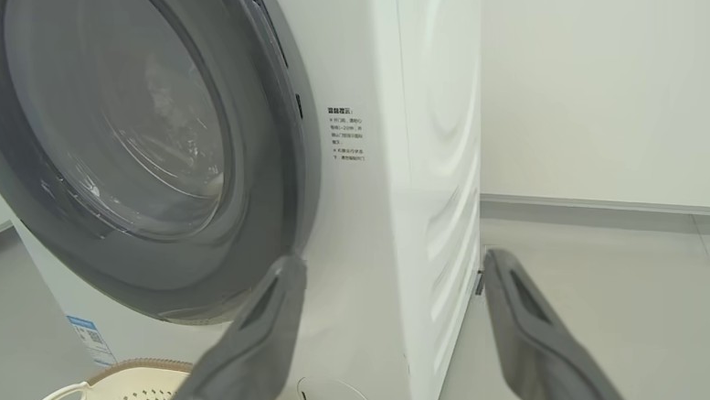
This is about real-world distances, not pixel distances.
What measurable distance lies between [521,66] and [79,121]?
2.530ft

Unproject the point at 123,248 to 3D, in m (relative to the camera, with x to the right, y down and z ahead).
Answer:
(-0.270, 0.057, 0.554)

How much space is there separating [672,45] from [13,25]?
0.998 meters

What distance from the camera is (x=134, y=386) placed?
62.9 centimetres

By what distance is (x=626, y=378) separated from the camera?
24.98 inches

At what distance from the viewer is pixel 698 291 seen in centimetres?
77.7

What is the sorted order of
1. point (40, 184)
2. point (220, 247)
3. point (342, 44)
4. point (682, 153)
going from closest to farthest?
point (342, 44), point (220, 247), point (40, 184), point (682, 153)

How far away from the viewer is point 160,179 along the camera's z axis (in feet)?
1.983

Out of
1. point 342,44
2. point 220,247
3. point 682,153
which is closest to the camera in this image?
point 342,44

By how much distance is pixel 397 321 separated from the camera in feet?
1.505

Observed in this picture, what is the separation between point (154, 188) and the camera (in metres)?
0.608

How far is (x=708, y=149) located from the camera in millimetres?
845

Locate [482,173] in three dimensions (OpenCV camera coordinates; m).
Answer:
(0.300, -0.061, 1.043)

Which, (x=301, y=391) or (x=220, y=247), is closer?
(x=220, y=247)

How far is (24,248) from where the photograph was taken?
51.34 inches

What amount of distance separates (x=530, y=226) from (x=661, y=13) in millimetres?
510

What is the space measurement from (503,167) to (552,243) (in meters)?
0.202

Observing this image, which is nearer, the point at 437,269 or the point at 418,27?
the point at 418,27

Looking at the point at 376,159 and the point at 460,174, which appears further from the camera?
the point at 460,174

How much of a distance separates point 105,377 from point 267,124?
45.8 centimetres

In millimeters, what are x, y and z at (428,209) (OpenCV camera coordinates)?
(80, 10, 488)

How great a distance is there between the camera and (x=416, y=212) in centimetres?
44.9

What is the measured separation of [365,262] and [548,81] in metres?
0.674
